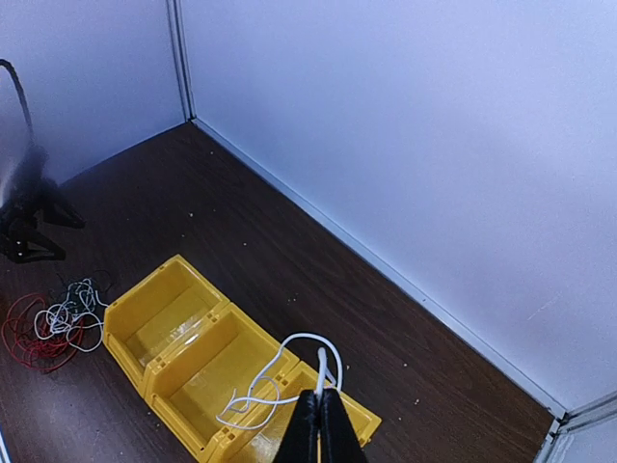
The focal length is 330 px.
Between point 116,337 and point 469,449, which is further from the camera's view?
point 116,337

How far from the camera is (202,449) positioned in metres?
0.309

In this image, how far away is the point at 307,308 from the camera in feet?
1.640

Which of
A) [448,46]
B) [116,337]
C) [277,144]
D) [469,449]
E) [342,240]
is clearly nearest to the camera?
[448,46]

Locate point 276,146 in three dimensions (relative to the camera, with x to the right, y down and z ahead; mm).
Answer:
(-77, -173, 664)

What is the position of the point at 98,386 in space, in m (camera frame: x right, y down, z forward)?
(-0.321, 0.235, 0.378)

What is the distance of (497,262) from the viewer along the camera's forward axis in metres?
0.392

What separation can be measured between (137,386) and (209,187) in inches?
17.21

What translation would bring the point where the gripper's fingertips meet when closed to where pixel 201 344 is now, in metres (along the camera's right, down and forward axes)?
(-0.145, 0.093, 0.293)

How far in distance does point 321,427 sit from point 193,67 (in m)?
0.907

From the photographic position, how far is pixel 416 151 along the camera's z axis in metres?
0.414

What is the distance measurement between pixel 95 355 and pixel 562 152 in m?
0.675

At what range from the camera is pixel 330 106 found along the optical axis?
491 millimetres

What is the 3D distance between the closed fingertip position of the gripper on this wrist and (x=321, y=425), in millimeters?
18

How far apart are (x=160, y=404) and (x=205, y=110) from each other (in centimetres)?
75.2

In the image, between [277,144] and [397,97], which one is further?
[277,144]

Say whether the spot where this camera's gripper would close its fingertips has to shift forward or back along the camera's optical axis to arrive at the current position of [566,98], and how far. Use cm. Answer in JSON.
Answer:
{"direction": "forward", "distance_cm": 14.2}

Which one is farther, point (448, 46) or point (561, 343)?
point (561, 343)

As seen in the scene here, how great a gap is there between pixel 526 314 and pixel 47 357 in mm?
748

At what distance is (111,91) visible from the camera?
696mm

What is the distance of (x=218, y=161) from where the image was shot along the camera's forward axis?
29.12 inches

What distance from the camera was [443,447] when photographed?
355mm

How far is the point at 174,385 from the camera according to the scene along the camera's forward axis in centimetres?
37.5

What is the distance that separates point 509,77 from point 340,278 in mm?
392

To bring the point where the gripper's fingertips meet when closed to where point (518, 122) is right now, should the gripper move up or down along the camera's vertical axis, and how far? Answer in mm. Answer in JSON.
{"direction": "up", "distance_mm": 167}

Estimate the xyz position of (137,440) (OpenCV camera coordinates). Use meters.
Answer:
(-0.239, 0.286, 0.336)

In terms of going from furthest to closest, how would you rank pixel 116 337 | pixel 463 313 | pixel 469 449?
pixel 463 313, pixel 116 337, pixel 469 449
